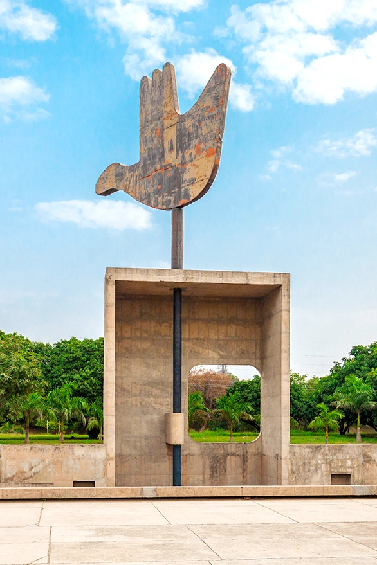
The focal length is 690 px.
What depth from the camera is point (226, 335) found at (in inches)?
908

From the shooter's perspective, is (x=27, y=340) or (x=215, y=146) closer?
(x=215, y=146)

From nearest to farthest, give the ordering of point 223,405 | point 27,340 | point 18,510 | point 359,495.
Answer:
point 18,510 < point 359,495 < point 223,405 < point 27,340

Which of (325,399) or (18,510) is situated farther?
(325,399)

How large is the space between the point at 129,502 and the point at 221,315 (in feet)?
37.3

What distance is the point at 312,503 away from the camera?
12404 mm

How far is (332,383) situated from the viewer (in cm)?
6161

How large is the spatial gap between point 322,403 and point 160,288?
138ft

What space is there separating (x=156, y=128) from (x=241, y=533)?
1466 cm

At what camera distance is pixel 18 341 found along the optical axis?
172 feet

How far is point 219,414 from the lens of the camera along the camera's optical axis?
60.2 meters

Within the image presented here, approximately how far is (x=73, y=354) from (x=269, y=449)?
41156mm

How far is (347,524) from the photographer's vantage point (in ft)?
32.5

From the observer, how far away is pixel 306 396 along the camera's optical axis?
65296 mm

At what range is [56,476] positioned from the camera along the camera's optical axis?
63.8ft

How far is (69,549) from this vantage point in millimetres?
7790

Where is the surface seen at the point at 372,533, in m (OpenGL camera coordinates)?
(2.44, -3.34, -9.20)

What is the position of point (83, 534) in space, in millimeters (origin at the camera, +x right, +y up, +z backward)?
(-1329, -3205, -8778)

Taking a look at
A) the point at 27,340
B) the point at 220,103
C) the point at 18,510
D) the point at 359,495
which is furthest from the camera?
the point at 27,340

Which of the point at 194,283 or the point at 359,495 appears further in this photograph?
the point at 194,283

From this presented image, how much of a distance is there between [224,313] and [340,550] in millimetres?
15335

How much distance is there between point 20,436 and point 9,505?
57.0 meters

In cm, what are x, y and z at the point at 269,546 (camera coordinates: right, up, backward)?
(96, -311, -813)
